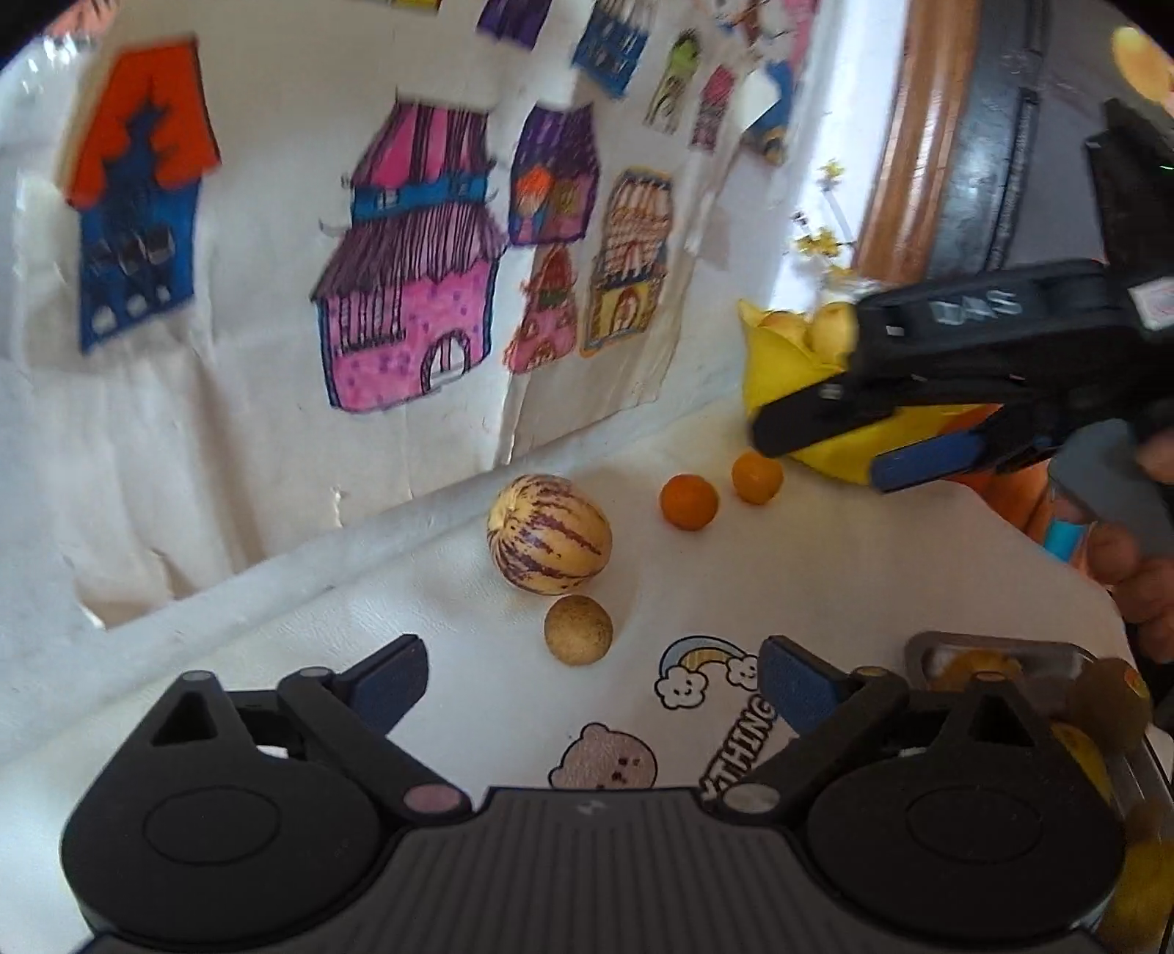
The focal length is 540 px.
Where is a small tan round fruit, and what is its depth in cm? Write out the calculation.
Pixel: (577, 627)
Opposite edges: (578, 594), (578, 665)
Size in the image = 665 - 594 = 71 px
True size ≈ 2.7 cm
Distance from the camera = focal length × true size / size in the image = 540 × 2.7 / 71 = 20.5 cm
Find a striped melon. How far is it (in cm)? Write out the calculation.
Pixel: (548, 534)
Opposite edges: (508, 485), (581, 582)
Size in the image = √((581 - 508)² + (582 - 485)²) = 121 px
True size ≈ 5.1 cm
Distance from the camera = focal length × true size / size in the image = 540 × 5.1 / 121 = 22.8 cm
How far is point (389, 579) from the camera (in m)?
0.22
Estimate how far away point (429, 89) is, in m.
0.13
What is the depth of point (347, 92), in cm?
11.0
